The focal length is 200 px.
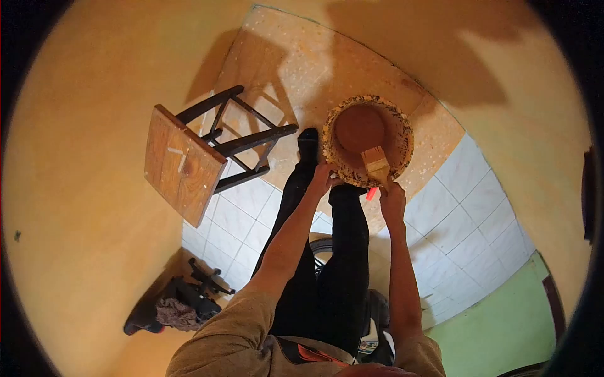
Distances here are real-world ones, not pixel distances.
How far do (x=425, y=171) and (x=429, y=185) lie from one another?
86 mm

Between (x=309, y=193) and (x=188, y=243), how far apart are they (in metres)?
1.737

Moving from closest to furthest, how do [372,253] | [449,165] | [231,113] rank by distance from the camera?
[449,165] < [231,113] < [372,253]

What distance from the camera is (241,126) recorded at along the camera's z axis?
94.6 centimetres

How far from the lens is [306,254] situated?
583mm

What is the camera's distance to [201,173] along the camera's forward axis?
454 millimetres

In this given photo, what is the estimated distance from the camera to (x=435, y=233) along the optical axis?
959mm

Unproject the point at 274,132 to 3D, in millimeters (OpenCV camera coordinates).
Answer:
(-100, -240, 704)

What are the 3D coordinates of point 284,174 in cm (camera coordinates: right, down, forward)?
(-9.1, -11.5, 103.6)

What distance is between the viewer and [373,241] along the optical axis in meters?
1.037

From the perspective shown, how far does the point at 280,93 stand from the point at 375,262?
1039 mm

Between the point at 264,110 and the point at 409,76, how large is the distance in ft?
2.310

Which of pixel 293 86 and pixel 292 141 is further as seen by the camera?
pixel 292 141

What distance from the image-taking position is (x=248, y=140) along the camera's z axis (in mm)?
626

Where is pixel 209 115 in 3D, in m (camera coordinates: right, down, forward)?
(-0.531, -0.462, 0.964)

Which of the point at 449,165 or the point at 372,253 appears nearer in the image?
the point at 449,165

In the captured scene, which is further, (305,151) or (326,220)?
(326,220)

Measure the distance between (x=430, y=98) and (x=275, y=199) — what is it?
0.978 meters

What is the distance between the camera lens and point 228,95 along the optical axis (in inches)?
28.44

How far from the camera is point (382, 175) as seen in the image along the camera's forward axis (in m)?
0.533

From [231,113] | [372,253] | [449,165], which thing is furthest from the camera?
[372,253]

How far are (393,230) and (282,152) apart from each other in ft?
2.327

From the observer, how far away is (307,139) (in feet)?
2.923
